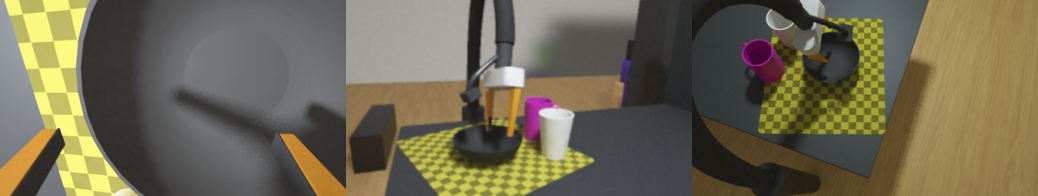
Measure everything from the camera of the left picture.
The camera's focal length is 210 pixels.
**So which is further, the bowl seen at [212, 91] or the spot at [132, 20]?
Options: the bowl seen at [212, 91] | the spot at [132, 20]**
the bowl seen at [212, 91]

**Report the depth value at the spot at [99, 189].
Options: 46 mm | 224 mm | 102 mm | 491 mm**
224 mm

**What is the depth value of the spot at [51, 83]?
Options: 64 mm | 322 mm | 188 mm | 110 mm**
188 mm

